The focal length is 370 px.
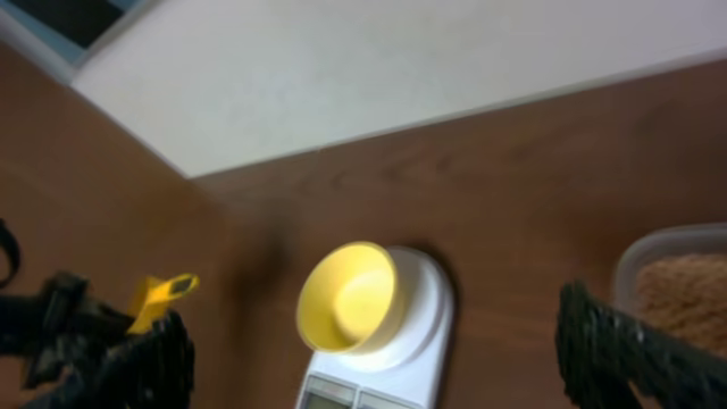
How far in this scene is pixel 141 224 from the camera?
37.50 inches

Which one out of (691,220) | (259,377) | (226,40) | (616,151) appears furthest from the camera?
(226,40)

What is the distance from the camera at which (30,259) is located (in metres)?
0.771

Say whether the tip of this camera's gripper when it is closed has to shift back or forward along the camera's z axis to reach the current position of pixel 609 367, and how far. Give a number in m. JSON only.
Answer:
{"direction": "back", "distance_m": 0.019}

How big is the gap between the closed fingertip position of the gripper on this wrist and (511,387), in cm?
29.6

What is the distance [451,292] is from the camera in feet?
1.278

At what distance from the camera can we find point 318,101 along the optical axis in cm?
66.2

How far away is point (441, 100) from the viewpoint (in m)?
0.578

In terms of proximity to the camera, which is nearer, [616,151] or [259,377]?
[616,151]

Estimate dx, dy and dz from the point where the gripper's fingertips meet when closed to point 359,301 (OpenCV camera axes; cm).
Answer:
(0.0, 7.8, 32.3)

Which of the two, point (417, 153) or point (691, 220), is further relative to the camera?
point (417, 153)

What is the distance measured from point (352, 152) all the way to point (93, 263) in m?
0.679

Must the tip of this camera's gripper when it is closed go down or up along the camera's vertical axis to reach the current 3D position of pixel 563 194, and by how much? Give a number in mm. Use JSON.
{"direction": "up", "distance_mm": 43}

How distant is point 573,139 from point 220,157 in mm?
772

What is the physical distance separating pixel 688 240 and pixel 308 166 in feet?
1.963

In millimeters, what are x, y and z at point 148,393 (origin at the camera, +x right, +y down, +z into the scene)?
(-46, 42, 79)

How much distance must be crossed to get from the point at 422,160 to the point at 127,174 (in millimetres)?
786

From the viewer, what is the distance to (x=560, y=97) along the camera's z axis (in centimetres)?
49.2

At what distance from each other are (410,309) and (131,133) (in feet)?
3.006

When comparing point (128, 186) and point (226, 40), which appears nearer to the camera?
point (226, 40)

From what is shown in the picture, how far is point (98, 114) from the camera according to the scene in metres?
0.901

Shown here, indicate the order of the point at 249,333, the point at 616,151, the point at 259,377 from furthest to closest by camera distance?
the point at 249,333
the point at 259,377
the point at 616,151

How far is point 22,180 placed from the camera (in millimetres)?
778

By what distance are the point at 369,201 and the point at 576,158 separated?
28.4 cm

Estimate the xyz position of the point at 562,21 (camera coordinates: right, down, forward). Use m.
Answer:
(0.239, -0.213, 0.429)

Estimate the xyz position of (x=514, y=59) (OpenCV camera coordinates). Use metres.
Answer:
(0.205, -0.190, 0.488)

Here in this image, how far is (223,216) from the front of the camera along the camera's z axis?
81.1 cm
